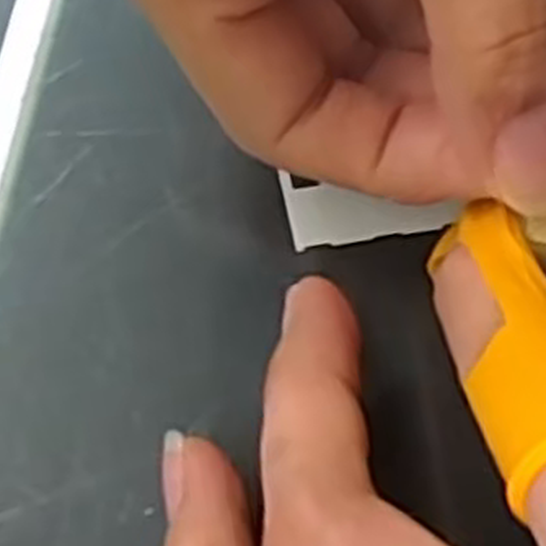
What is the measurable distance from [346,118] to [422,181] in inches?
0.59

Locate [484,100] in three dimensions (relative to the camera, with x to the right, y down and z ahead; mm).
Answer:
(29, -24, 144)

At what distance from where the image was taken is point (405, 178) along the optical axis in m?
0.160

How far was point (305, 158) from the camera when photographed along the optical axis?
16.1 cm

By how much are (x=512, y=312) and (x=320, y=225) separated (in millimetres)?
45

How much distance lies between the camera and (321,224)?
0.180 meters

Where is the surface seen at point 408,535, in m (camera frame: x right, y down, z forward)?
(0.016, 0.032, 0.134)

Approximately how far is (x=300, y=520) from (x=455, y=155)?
0.057 meters

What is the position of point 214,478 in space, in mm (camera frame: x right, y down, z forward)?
(-8, 29, 157)

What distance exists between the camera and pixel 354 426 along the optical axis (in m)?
0.148

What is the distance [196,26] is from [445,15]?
34 mm

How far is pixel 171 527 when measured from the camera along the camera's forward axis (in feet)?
0.501

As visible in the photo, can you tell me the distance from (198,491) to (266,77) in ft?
0.196

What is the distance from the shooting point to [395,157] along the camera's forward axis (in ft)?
0.521

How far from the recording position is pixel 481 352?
0.472 feet

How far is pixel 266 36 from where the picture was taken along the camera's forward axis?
149mm

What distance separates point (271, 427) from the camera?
146 millimetres
